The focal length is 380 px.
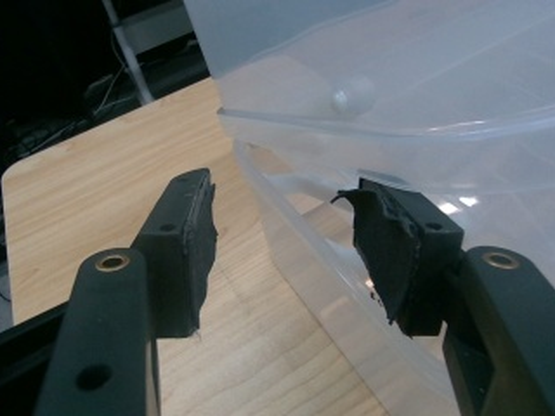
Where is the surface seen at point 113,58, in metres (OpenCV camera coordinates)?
(-0.776, -0.710, 1.740)

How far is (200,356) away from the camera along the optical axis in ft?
0.770

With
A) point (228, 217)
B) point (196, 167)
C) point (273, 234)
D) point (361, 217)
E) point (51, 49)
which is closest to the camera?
point (361, 217)

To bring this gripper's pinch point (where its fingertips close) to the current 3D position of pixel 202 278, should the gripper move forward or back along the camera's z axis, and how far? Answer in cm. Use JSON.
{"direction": "back", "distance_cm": 1.9}

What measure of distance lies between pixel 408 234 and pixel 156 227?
0.055m

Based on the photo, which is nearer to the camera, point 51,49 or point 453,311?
point 453,311

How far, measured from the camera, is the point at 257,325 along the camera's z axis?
0.245m

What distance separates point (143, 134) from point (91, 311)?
387mm

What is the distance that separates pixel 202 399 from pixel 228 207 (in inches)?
6.04

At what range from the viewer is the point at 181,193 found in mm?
97

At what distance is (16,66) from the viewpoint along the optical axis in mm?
1429

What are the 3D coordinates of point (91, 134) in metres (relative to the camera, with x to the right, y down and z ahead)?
(-0.219, -0.086, 0.431)

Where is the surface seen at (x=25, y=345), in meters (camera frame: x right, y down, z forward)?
(-0.046, 0.025, 0.066)

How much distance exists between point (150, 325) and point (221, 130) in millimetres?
354

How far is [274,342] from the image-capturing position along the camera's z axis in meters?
0.236

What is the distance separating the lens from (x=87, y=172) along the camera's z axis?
1.253ft

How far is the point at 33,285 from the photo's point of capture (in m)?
0.290

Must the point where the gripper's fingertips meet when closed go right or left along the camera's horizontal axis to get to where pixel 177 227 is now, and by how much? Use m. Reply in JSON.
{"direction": "left", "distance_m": 0.027}

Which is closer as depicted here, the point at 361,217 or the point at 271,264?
the point at 361,217

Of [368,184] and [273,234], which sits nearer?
[368,184]

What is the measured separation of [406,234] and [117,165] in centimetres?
36.0

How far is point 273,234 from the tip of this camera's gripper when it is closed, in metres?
0.142

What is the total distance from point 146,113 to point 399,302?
1.398 feet

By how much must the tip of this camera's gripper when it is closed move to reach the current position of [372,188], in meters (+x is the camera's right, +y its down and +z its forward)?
(0.024, -0.008, 0.004)

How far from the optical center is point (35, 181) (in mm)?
383

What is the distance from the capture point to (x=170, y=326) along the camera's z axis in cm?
8.5

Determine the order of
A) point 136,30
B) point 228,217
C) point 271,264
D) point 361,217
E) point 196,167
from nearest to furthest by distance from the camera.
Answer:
1. point 361,217
2. point 271,264
3. point 228,217
4. point 196,167
5. point 136,30
